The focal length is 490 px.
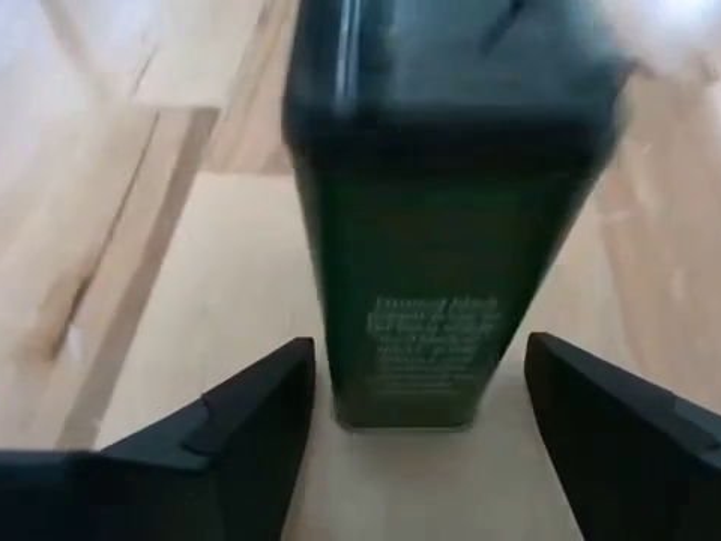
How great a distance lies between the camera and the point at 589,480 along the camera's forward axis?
0.258 ft

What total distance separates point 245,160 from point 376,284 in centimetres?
11.2

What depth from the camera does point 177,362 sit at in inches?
4.68

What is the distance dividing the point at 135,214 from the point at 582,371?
0.128 meters

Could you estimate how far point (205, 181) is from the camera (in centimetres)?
15.5

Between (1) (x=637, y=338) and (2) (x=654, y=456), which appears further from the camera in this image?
(1) (x=637, y=338)

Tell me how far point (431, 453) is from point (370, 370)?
3.4 cm

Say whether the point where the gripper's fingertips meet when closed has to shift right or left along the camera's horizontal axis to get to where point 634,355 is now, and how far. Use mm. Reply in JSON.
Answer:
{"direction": "right", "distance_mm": 53}

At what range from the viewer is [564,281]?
0.130m

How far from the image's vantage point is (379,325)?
0.071 metres

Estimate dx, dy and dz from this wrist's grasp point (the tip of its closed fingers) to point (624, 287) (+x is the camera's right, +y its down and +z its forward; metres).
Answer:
(0.057, -0.016, 0.020)

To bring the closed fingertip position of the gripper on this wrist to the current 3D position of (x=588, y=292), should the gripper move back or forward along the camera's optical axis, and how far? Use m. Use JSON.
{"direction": "forward", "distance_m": 0.019}

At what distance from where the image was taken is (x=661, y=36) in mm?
202

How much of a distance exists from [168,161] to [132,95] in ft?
0.136

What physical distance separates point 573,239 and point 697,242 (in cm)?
3.7

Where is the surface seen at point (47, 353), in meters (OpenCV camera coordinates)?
(-0.076, 0.020, 0.121)

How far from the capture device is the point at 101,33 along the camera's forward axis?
207 millimetres

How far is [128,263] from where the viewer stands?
0.448 ft

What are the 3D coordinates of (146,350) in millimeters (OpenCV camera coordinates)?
(-52, 20, 121)

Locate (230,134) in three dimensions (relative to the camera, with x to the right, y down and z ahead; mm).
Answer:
(-44, -46, 168)

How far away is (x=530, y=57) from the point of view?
0.158 feet

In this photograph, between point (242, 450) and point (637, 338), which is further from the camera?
point (637, 338)

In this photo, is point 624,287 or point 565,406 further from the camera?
point 624,287

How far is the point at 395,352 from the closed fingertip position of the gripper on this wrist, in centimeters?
3.4

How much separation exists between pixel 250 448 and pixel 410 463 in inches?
1.84

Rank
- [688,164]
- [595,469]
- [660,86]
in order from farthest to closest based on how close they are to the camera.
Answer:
1. [660,86]
2. [688,164]
3. [595,469]

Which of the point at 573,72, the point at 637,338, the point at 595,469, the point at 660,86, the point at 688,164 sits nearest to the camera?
the point at 573,72
